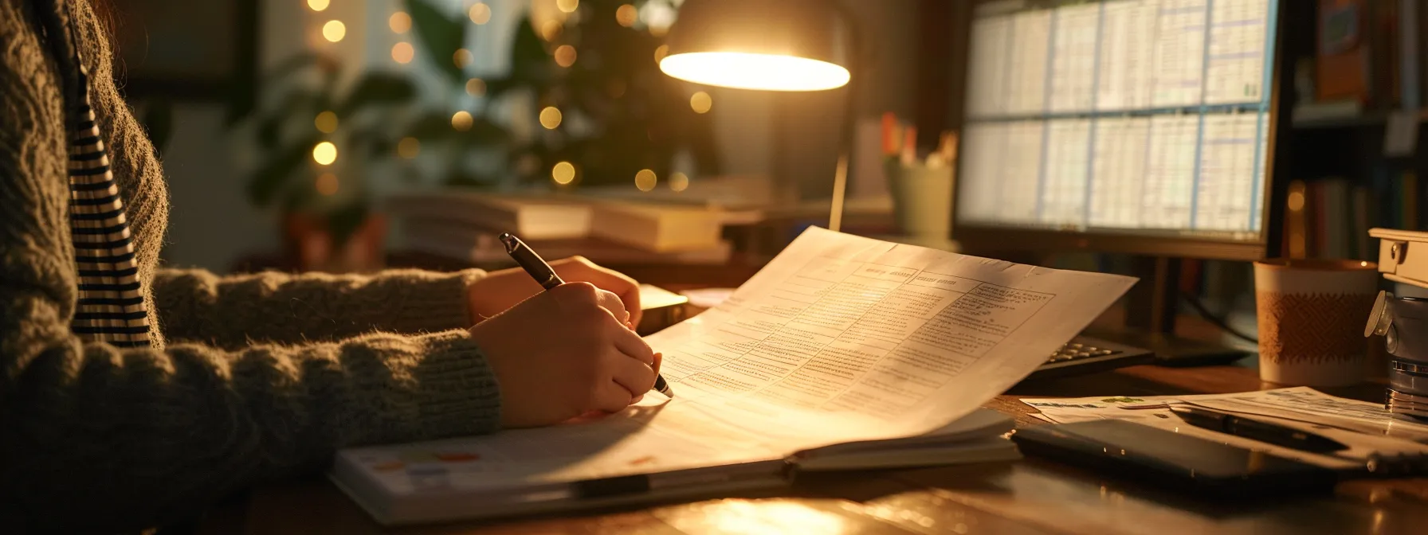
Operator: What's the distance from my viewpoint to the keyboard seen at (1090, 358)? Reply in plain English.
Robot: Seen from the camera, the keyboard seen at (1090, 358) lies at a depth of 1.67 meters.
Operator: What's the distance from my viewpoint to the spot at pixel (493, 408)? Reply in plain English.
Robot: Seen from the camera, the spot at pixel (493, 408) lies at a depth of 1.32 meters.
Operator: What's the distance from my viewpoint to the spot at pixel (1201, 32)? Reply in plain English.
Robot: Seen from the camera, the spot at pixel (1201, 32) lies at a depth of 1.88 meters.
Operator: What's the distance from my viewpoint to the spot at pixel (235, 449)? Reply in plain English.
Robot: Seen from the camera, the spot at pixel (235, 449) lies at a depth of 1.24 meters.
Operator: What's the distance from my viewpoint to the spot at pixel (291, 376)? Reply in plain English.
Robot: Seen from the camera, the spot at pixel (291, 376) lies at a depth of 1.27 meters.
Operator: I'm wondering how far the keyboard seen at (1090, 358) is from the spot at pixel (235, 449). Reply in plain English.
Robot: The keyboard seen at (1090, 358) lies at a distance from the spot at pixel (235, 449) of about 0.87 meters.
Operator: Could you tell me how far apart the spot at pixel (493, 408) and the spot at pixel (291, 376) really are? Reply in plain English.
Robot: From the spot at pixel (493, 408) to the spot at pixel (291, 376) it is 0.16 meters.
